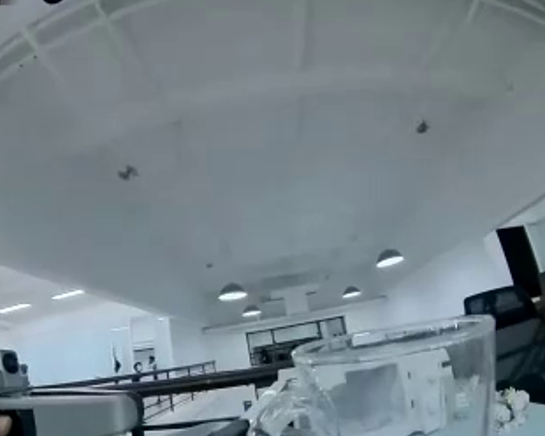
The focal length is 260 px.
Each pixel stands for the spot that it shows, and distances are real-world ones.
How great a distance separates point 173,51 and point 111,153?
1.28m

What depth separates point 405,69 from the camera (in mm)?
2701

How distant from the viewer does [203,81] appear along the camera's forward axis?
2.53 metres

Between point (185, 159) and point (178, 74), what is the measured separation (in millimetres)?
1083

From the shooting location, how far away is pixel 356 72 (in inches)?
106.85

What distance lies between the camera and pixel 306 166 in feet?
12.60

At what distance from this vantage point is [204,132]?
3.03m

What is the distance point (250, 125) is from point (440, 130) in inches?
104.13

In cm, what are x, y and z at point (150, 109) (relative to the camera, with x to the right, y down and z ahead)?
(-120.2, -113.8, 257.2)

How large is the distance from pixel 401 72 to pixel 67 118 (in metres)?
3.39

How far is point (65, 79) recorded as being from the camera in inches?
76.45

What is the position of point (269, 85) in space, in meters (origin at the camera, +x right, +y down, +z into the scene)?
(-0.020, -1.367, 2.722)

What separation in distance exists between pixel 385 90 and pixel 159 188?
3012 mm

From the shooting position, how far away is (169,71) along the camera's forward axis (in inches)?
92.14

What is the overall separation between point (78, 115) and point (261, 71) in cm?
178.5

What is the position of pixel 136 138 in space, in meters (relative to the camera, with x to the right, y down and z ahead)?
(-1.446, -0.920, 2.742)

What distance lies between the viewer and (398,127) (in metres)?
3.42

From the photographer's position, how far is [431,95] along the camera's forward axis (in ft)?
9.85
